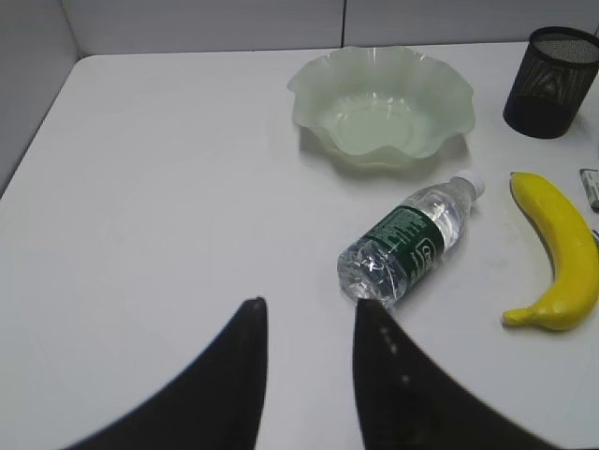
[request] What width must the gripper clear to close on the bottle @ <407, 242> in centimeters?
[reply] 6.0 centimetres
